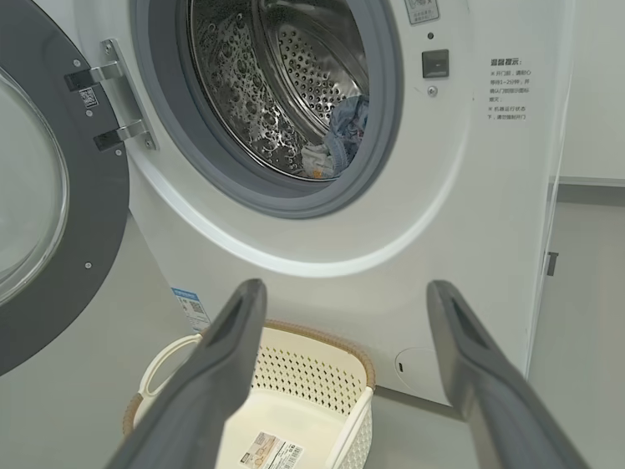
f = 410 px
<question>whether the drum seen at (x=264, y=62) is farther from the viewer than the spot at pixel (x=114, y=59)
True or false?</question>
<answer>true</answer>
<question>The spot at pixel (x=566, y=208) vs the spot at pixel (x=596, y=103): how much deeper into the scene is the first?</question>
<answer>around 13.4 cm</answer>
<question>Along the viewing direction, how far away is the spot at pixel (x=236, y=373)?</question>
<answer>around 8.4 cm</answer>
